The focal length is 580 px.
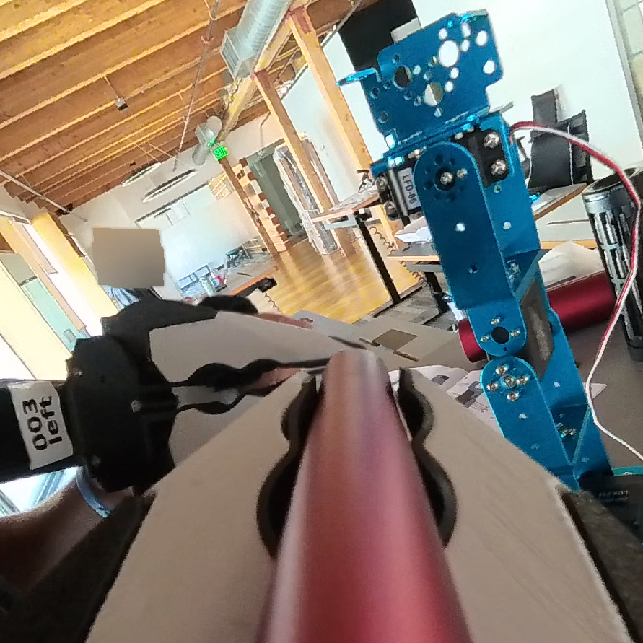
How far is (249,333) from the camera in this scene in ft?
0.774

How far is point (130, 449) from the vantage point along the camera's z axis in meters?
0.269

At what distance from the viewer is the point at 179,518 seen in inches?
3.41

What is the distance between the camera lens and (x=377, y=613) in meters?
0.055

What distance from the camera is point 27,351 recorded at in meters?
4.762

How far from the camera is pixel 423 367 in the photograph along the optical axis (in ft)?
2.732

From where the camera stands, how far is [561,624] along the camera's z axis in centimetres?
6.4

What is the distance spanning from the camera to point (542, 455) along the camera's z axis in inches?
10.23
